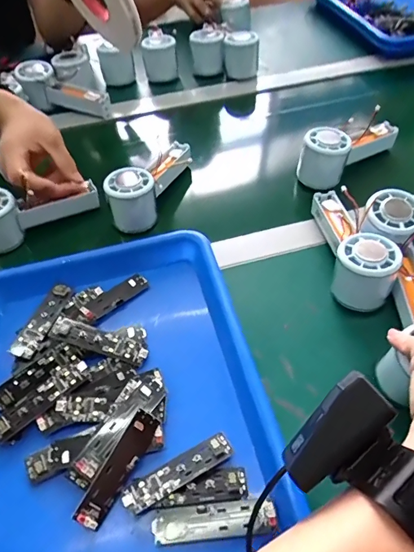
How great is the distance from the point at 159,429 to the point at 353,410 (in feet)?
0.577

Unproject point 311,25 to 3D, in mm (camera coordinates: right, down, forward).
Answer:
(236, -564, 954)

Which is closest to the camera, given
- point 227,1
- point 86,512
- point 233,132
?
point 86,512

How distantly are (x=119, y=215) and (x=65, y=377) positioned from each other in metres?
0.205

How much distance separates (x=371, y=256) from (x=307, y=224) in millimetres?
128

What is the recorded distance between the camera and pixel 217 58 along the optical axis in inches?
27.99

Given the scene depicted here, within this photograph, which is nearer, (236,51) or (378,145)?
(378,145)

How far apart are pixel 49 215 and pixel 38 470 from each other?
0.975ft

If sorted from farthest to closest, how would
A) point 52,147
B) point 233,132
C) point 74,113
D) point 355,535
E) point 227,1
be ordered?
point 233,132
point 227,1
point 74,113
point 52,147
point 355,535

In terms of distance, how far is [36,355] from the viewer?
40.1 centimetres

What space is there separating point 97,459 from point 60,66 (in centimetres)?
60.2

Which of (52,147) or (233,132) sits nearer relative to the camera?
(52,147)

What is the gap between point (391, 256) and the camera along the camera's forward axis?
1.307 feet

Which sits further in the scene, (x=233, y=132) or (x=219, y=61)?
(x=233, y=132)

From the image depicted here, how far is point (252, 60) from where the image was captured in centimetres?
70.0

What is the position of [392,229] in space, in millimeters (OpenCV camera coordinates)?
(186, -47, 425)

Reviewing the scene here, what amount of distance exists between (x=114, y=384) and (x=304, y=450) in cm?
20.1

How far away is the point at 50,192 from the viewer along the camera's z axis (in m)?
0.496

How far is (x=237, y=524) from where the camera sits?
1.039ft

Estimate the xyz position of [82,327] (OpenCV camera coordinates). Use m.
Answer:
(-0.120, 0.049, 0.406)

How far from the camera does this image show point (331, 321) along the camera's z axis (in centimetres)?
42.8

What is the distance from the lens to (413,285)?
1.317ft

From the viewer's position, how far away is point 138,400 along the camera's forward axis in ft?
1.166
